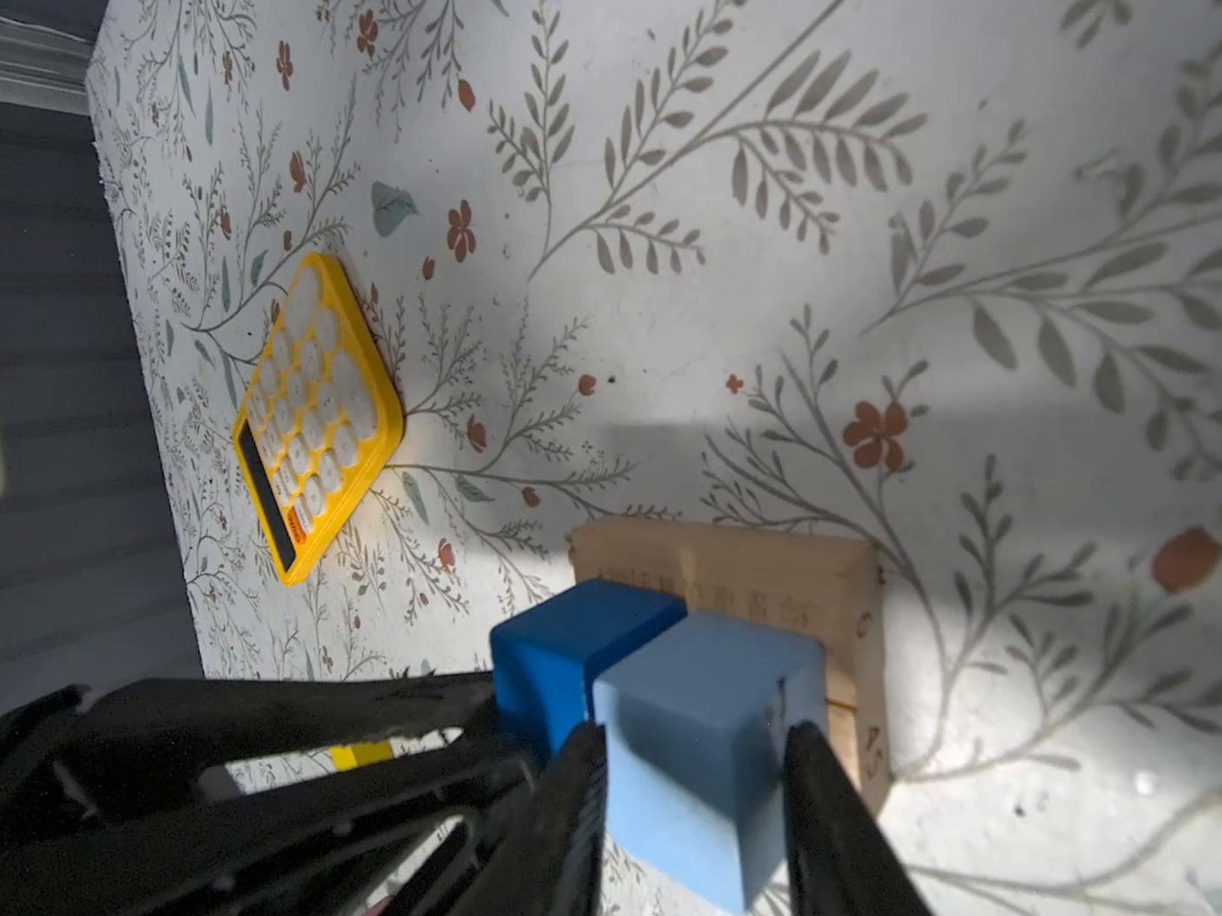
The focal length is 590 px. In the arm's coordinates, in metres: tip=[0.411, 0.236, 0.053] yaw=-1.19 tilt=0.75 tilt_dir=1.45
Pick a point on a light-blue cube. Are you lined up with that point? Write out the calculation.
Light-blue cube: at (705, 725)
Going straight down, the gripper lands at: (689, 753)
Error right in the picture ≈ 0.005 m
Error up in the picture ≈ 0.008 m
Picture right, in the arm's axes = (cos(yaw), sin(yaw)) = (cos(-1.19), sin(-1.19)) = (0.372, -0.928)
Picture up, in the arm's axes = (-sin(yaw), cos(yaw)) = (0.928, 0.372)
Move = error right × picture right + error up × picture up = 0.005 × (0.372, -0.928) + 0.008 × (0.928, 0.372) = (0.009, -0.002) m
New position = tip + move = (0.411, 0.236) + (0.009, -0.002) = (0.420, 0.234) m
Distance to move = √(0.009² + (-0.002)²) = 0.009 m
Lined up (within 0.02 m)? 0.009 < 0.02, so yes
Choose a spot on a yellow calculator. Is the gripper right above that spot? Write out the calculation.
Yellow calculator: at (313, 414)
Going straight down, the gripper lands at: (689, 753)
Error right in the picture ≈ -0.220 m
Error up in the picture ≈ 0.031 m
Picture right, in the arm's axes = (cos(yaw), sin(yaw)) = (cos(-1.19), sin(-1.19)) = (0.372, -0.928)
Picture up, in the arm's axes = (-sin(yaw), cos(yaw)) = (0.928, 0.372)
Move = error right × picture right + error up × picture up = -0.220 × (0.372, -0.928) + 0.031 × (0.928, 0.372) = (-0.053, 0.216) m
New position = tip + move = (0.411, 0.236) + (-0.053, 0.216) = (0.358, 0.452) m
Distance to move = √((-0.053)² + 0.216²) = 0.222 m
Lined up (within 0.02 m)? 0.222 ≥ 0.02, so no
